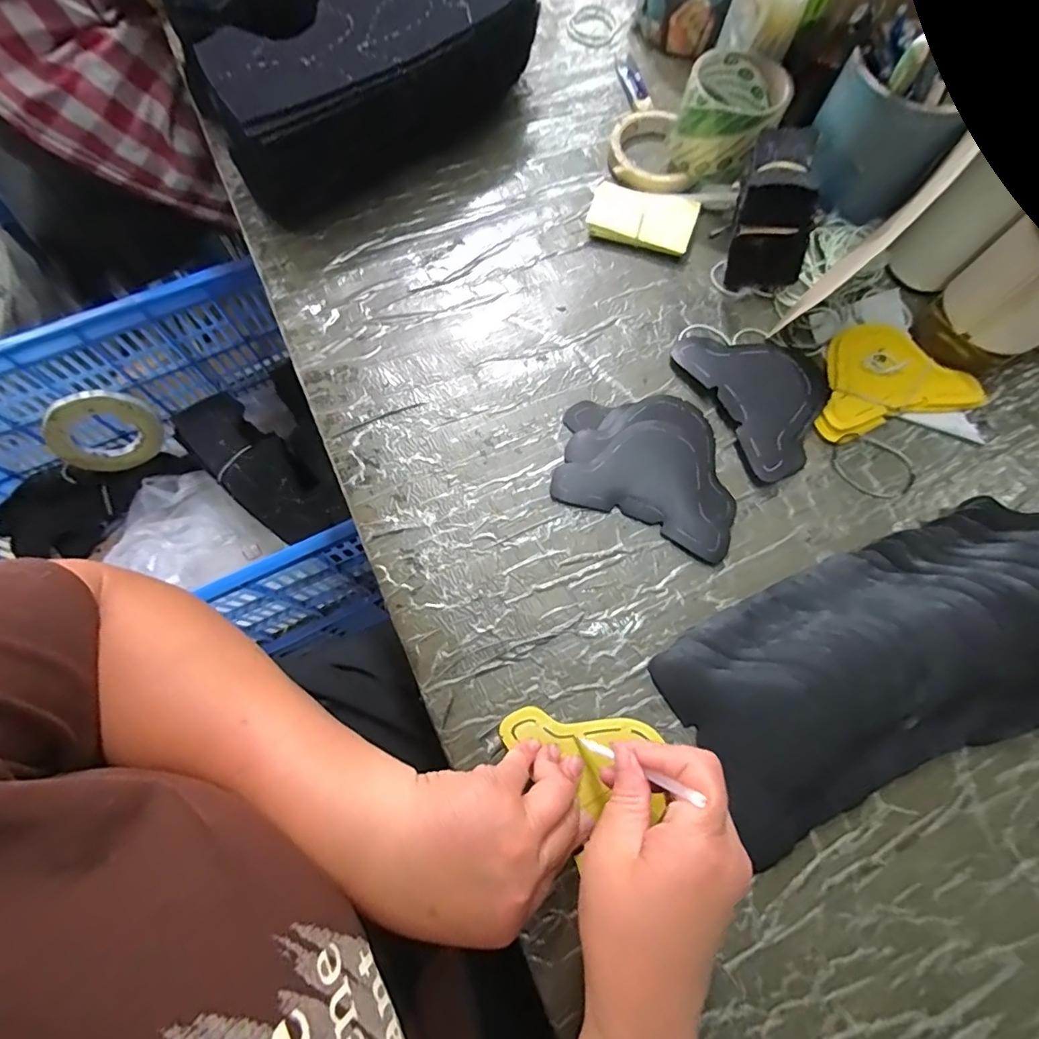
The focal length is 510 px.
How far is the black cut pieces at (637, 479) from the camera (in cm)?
39.5
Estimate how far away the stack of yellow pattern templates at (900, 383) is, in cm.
42.3
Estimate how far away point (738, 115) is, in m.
0.427
